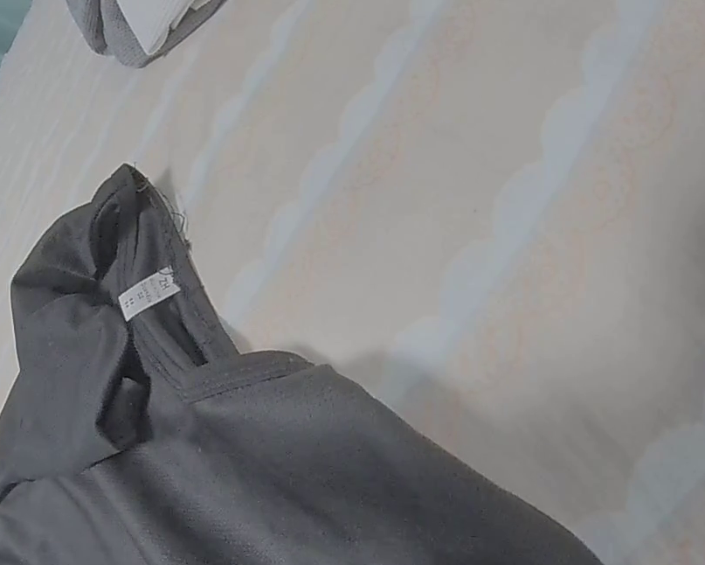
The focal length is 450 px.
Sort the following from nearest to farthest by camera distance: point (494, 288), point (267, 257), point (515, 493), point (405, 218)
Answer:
point (515, 493)
point (494, 288)
point (405, 218)
point (267, 257)

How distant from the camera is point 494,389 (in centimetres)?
13.2

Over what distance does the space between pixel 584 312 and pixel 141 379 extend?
181 millimetres

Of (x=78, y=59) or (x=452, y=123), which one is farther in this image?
(x=78, y=59)

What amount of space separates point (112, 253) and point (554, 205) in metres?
0.212

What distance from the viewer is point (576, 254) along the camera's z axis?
0.433 feet

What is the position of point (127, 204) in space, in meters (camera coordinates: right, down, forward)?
(-0.115, -0.046, 0.222)

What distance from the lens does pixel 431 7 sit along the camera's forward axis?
0.596ft

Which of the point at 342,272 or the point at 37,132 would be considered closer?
the point at 342,272

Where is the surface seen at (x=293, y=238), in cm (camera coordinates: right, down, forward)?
(-2.3, -1.8, 18.5)

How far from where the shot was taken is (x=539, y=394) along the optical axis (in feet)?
0.411

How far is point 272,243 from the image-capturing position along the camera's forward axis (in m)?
0.190

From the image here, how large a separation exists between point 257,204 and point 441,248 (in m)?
0.088

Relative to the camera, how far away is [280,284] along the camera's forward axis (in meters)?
0.182

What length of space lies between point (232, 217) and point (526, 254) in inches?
4.98

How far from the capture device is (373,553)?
0.117 metres

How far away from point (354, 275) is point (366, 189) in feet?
0.107

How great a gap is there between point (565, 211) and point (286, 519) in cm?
12.7

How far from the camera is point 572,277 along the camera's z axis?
0.429ft

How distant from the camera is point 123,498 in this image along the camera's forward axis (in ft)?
0.538

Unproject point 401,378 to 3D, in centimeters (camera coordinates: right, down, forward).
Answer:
(1.6, 2.9, 14.7)

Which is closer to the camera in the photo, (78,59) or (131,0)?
(131,0)

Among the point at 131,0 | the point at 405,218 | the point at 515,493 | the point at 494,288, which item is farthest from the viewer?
the point at 131,0
